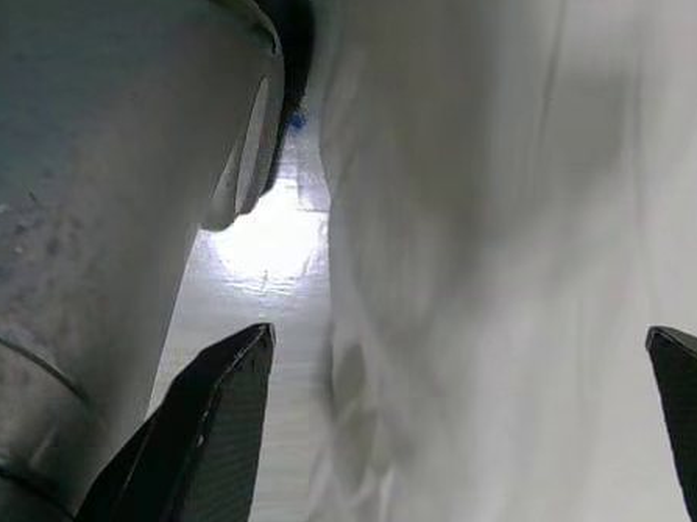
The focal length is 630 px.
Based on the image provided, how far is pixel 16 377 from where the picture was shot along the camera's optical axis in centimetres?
8.9

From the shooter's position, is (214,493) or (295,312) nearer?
(214,493)

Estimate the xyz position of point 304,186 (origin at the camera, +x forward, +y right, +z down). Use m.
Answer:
(0.632, -0.041, -0.075)

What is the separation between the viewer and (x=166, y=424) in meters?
0.081

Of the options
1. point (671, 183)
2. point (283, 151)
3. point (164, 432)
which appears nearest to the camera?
point (164, 432)

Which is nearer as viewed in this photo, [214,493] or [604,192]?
[214,493]

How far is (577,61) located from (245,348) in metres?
0.123

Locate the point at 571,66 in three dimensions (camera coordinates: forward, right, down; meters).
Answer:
(0.169, 0.062, -0.054)

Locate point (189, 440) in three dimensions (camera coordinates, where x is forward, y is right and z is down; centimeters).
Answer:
(7.8, -1.9, 2.2)

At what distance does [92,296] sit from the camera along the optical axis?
0.104 metres

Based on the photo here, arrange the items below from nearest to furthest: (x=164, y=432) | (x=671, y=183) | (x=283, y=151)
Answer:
(x=164, y=432) < (x=671, y=183) < (x=283, y=151)

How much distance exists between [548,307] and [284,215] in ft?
1.556

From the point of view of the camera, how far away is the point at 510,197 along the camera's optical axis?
0.191 metres

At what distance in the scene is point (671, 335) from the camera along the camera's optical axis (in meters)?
0.104

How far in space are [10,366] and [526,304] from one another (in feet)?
0.458

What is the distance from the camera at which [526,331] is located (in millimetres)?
188

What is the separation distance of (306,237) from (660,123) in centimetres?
50.0

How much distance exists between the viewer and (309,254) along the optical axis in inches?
25.40

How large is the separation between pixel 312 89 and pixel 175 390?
0.543 metres

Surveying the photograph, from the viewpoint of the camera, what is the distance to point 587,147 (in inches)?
6.70

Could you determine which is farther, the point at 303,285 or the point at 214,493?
the point at 303,285

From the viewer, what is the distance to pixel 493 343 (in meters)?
0.200
